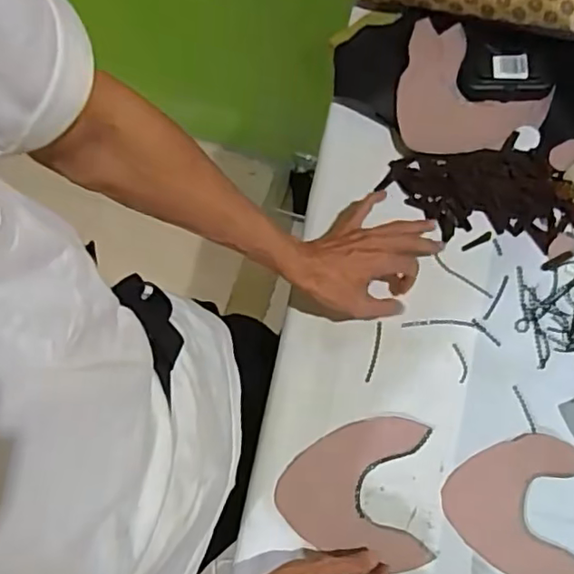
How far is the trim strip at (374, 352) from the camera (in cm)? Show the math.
Edges: (381, 322), (368, 383)
Actual size ≈ 7.1 cm
Size in the image = √((381 - 368)² + (383 - 322)²) = 62 px
Focal length ≈ 580 px
Distance from the camera = focal length × actual size / size in the image = 580 × 7.1 / 62 = 66.4 cm
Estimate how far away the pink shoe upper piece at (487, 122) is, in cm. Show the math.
Edges: (396, 95), (552, 95)
Actual size ≈ 18.8 cm
Size in the image = 552 - 396 = 156 px
Distance from the camera = focal length × actual size / size in the image = 580 × 18.8 / 156 = 69.9 cm
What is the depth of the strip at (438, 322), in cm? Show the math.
Edges: (402, 323), (483, 325)
Actual size ≈ 9.5 cm
Size in the image = √((483 - 402)² + (325 - 323)²) = 81 px
Distance from the camera = focal length × actual size / size in the image = 580 × 9.5 / 81 = 68.0 cm
